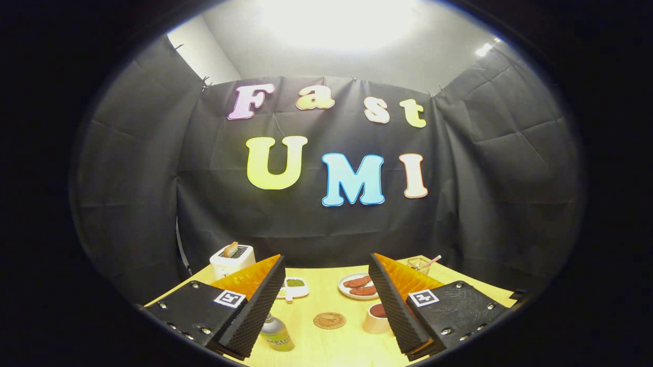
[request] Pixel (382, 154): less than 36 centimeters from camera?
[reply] no
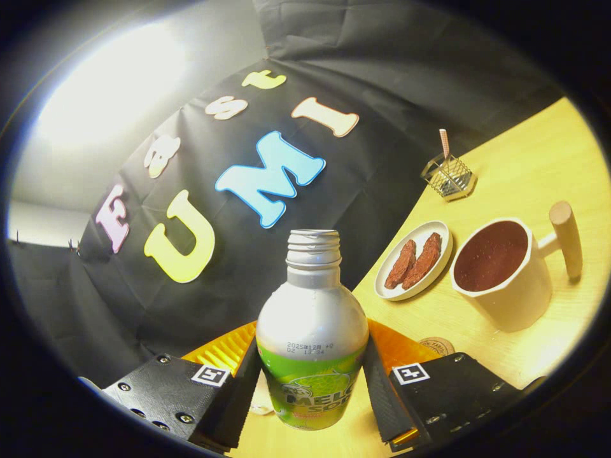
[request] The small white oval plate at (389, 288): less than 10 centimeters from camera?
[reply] no
